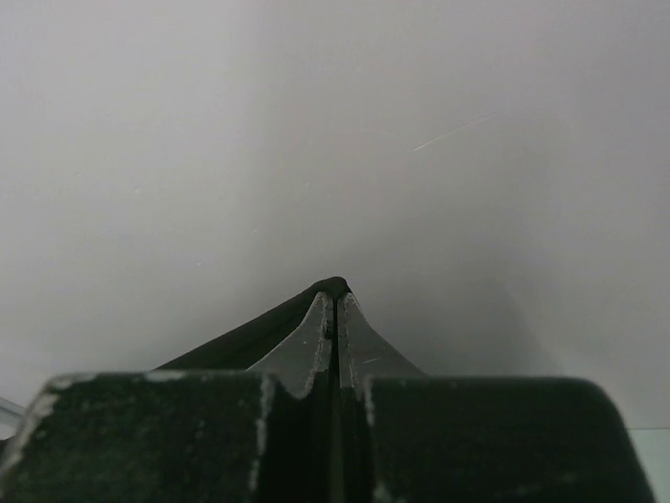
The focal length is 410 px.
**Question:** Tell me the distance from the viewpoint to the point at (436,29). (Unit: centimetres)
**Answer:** 18.2 cm

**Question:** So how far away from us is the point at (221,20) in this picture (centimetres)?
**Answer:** 19.5 cm

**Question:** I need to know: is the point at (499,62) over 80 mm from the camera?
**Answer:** Yes

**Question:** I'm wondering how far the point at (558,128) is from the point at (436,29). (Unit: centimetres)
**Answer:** 7.8 cm

